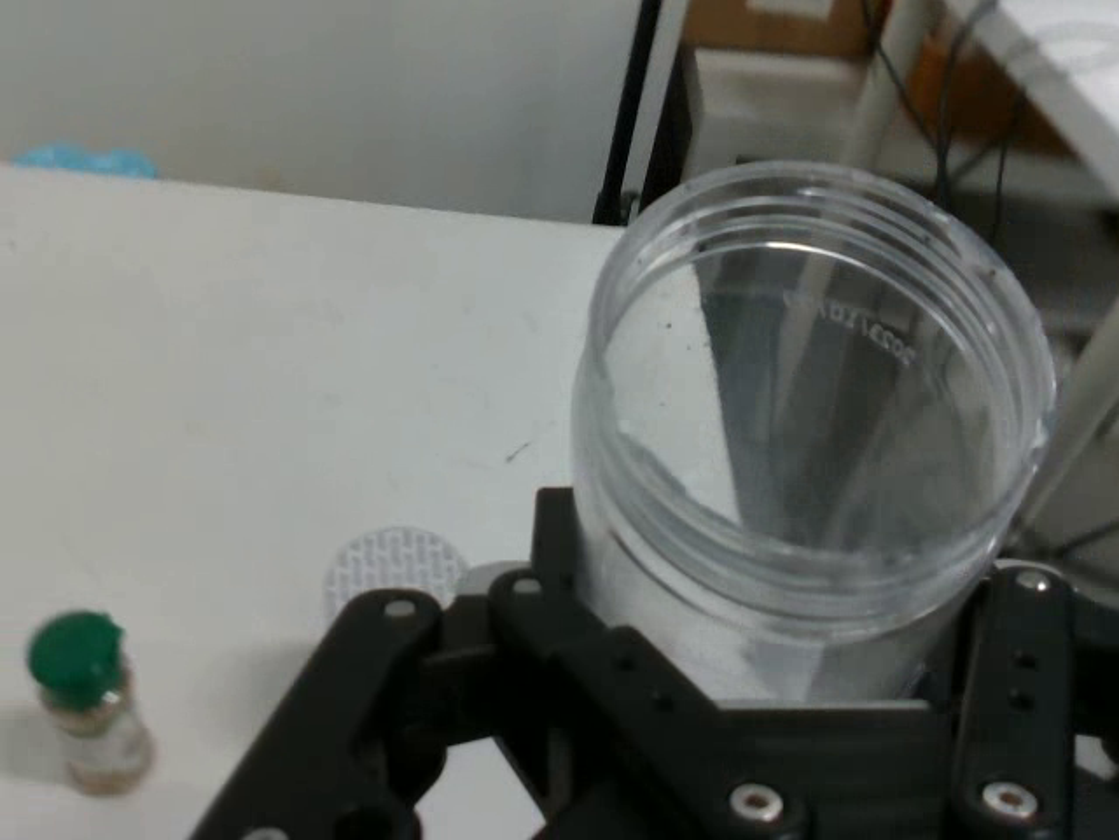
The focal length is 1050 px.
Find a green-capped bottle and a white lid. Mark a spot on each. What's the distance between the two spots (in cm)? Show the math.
Green-capped bottle: pixel (90, 697), depth ~ 44.3 cm
White lid: pixel (397, 573), depth ~ 46.4 cm
Difference across the image ~ 13.3 cm
Depth difference = 46.4 - 44.3 = 2.1 cm
Total distance = sqrt(difference across the image**2 + depth difference**2) = sqrt(13.3**2 + 2.1**2) = 13.5 cm
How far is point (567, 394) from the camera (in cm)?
72.5
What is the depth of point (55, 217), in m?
0.78
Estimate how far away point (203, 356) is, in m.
0.70
